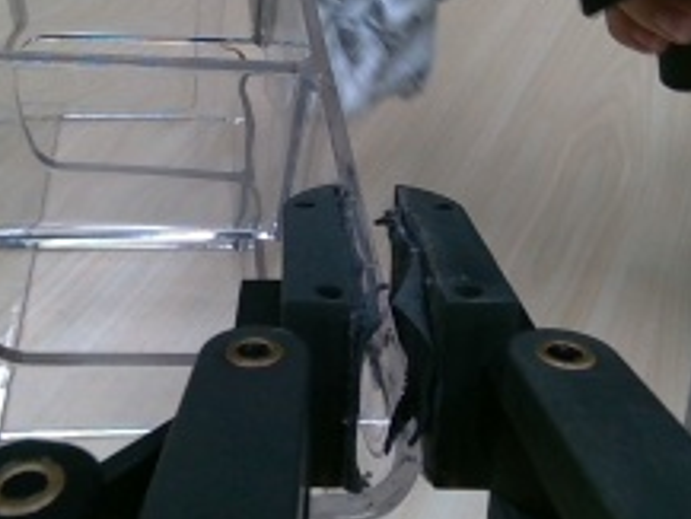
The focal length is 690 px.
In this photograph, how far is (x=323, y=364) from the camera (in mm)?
80

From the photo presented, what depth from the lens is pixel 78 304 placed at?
253mm

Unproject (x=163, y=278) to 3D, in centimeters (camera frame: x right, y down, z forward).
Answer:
(-7.1, 0.7, 26.6)

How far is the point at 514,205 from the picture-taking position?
1.048ft

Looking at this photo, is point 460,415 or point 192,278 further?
point 192,278

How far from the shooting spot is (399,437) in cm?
8.6

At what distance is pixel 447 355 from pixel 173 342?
18.8cm

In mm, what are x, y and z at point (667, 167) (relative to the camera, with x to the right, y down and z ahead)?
(161, -47, 353)

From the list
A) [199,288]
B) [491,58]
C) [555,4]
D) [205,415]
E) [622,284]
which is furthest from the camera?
[555,4]

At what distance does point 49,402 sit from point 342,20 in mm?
155

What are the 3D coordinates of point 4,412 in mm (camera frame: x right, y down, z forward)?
(-112, 50, 223)

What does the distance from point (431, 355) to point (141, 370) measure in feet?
0.596

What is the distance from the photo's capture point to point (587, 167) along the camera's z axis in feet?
1.131

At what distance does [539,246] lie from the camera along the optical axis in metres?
0.305

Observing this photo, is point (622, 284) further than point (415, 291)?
Yes

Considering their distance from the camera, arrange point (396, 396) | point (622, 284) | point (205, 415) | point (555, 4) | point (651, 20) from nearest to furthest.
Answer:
point (205, 415) → point (396, 396) → point (651, 20) → point (622, 284) → point (555, 4)

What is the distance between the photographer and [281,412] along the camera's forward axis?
0.063 metres

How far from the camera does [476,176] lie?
328 millimetres

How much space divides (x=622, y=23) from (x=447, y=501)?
0.576 ft

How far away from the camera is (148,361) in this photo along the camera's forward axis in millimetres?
244

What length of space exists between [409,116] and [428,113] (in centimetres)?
1.1

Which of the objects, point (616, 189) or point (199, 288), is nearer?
point (199, 288)

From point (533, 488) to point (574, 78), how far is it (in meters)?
0.363
